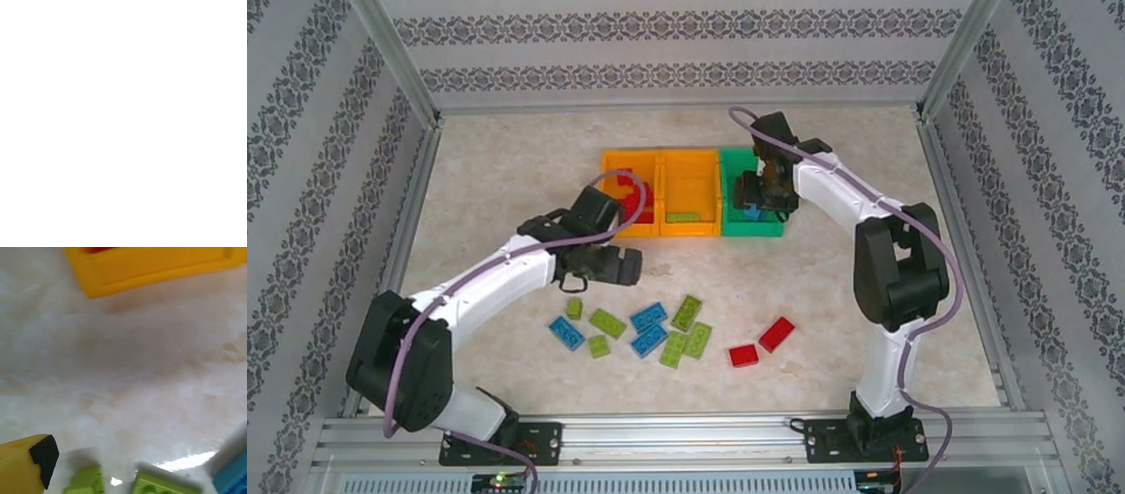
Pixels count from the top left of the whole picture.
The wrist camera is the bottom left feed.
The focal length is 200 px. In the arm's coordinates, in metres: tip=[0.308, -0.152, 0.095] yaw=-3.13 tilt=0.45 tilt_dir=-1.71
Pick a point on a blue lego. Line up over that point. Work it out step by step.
Blue lego: pixel (239, 473)
Spot straight below the gripper: (148, 410)
Gap right in the picture ≈ 0.074 m
Gap up in the picture ≈ -0.049 m
Picture right, in the arm's axes = (cos(yaw), sin(yaw)) = (cos(-3.13), sin(-3.13)) = (-1.000, -0.012)
Picture up, in the arm's axes = (-sin(yaw), cos(yaw)) = (0.012, -1.000)
Move = gap right · picture right + gap up · picture up = 0.074 · (-1.000, -0.012) + (-0.049) · (0.012, -1.000) = (-0.075, 0.048) m
Goal = tip + move = (0.308, -0.152) + (-0.075, 0.048) = (0.233, -0.104) m
Length of the move = √((-0.075)² + 0.048²) = 0.089 m
Lined up before moving (within 0.02 m)? 0.089 ≥ 0.02, so no
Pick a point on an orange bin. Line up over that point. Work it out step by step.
Orange bin: pixel (157, 268)
Spot straight below the gripper: (148, 410)
Gap right in the picture ≈ 0.004 m
Gap up in the picture ≈ 0.106 m
Picture right, in the arm's axes = (cos(yaw), sin(yaw)) = (cos(-3.13), sin(-3.13)) = (-1.000, -0.012)
Picture up, in the arm's axes = (-sin(yaw), cos(yaw)) = (0.012, -1.000)
Move = gap right · picture right + gap up · picture up = 0.004 · (-1.000, -0.012) + 0.106 · (0.012, -1.000) = (-0.003, -0.106) m
Goal = tip + move = (0.308, -0.152) + (-0.003, -0.106) = (0.305, -0.258) m
Length of the move = √((-0.003)² + (-0.106)²) = 0.106 m
Lined up before moving (within 0.02 m)? 0.106 ≥ 0.02, so no
